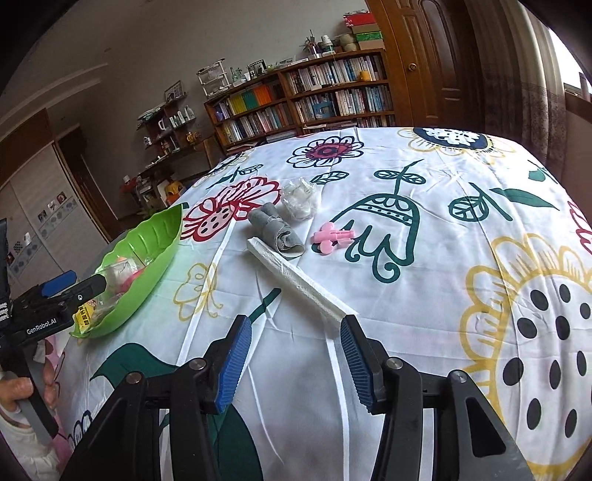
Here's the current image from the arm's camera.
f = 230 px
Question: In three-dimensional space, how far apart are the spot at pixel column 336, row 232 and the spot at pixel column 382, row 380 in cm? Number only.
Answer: 16.0

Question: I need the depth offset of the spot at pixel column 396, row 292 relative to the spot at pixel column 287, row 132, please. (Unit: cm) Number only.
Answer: -156.4

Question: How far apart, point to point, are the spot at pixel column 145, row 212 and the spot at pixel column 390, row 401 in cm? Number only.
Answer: 371.4

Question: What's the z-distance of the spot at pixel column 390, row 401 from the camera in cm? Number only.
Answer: 6.1

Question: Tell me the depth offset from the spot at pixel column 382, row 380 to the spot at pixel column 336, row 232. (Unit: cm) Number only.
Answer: 14.4

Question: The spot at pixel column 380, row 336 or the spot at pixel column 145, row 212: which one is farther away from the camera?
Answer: spot at pixel column 145, row 212

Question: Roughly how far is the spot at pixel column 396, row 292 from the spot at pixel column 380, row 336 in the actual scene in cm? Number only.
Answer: 3.7

